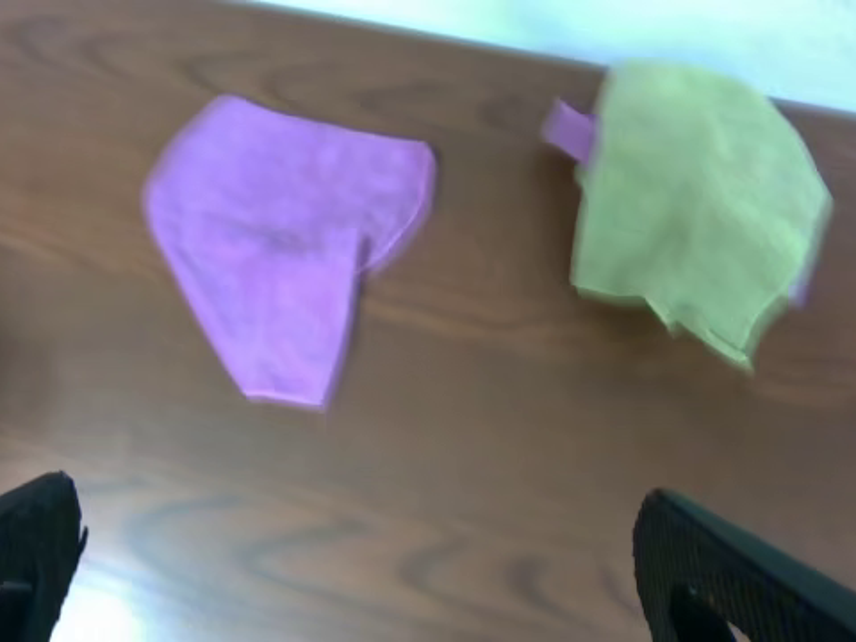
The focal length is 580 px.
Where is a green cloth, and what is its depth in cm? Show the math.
Location: (707, 198)
Edge pixels: (593, 156), (811, 258)
Size in pixels = sqrt((811 - 593)^2 + (258 - 156)^2) = 241 px
Actual size ≈ 22.5 cm
Depth = focal length * actual size / size in pixels = 580 * 22.5 / 241 = 54.1 cm
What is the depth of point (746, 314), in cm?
55.5
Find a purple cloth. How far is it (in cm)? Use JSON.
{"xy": [291, 197], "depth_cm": 58.4}
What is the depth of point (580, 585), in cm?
49.1
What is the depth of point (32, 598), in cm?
8.3
